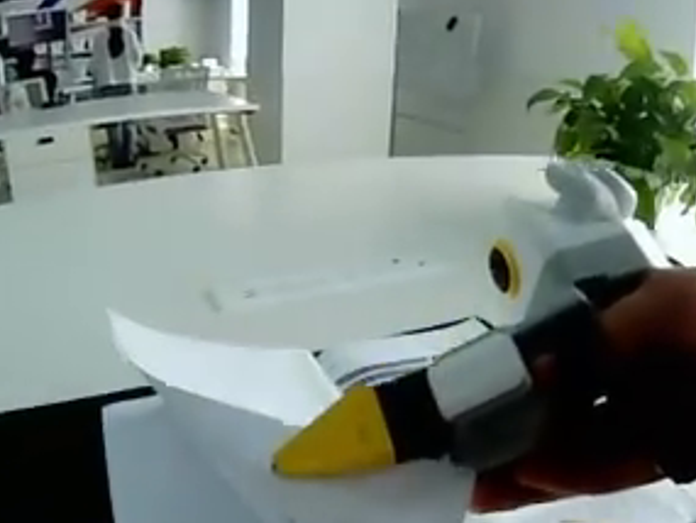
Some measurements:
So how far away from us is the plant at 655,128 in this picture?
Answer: 71.2 cm
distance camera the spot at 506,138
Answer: 305.5 cm
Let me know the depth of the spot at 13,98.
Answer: 259.2 cm
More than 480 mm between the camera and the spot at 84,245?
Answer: yes
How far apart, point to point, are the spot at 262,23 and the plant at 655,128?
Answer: 263.6 cm
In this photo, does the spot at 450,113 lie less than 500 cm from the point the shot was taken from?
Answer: yes
